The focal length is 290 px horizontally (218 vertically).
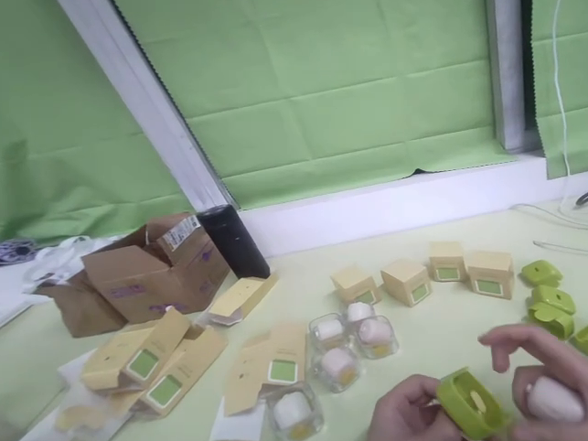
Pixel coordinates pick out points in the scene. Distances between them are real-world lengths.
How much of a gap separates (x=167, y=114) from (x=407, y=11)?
1.789ft

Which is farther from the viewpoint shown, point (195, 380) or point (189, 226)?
point (189, 226)

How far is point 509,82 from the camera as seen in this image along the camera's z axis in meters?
0.511

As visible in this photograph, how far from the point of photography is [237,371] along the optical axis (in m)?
0.414

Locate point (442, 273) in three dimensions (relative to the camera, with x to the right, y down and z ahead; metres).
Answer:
(0.244, 0.115, 0.461)

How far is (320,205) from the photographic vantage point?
2.188 feet

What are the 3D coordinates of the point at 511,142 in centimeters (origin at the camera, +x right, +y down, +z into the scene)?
(51.1, -24.2, 58.6)

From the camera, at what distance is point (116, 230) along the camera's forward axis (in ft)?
3.046

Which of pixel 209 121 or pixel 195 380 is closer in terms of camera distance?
pixel 195 380

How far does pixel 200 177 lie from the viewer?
2.301ft

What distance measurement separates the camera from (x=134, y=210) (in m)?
0.865

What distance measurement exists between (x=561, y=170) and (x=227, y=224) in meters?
0.729

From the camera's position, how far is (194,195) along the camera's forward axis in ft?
2.398

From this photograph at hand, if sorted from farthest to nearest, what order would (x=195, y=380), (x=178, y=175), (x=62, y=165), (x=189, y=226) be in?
(x=62, y=165)
(x=178, y=175)
(x=189, y=226)
(x=195, y=380)

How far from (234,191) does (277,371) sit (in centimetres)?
55.9

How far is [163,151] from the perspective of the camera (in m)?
0.668

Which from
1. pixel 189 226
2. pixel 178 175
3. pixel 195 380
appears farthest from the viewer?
pixel 178 175

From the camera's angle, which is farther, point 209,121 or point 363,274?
point 209,121

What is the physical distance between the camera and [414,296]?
0.443 m

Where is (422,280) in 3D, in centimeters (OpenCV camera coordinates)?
(19.7, 12.2, 44.0)

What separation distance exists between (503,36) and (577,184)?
1.500ft

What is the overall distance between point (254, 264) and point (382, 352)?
305mm

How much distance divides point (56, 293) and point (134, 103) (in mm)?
484
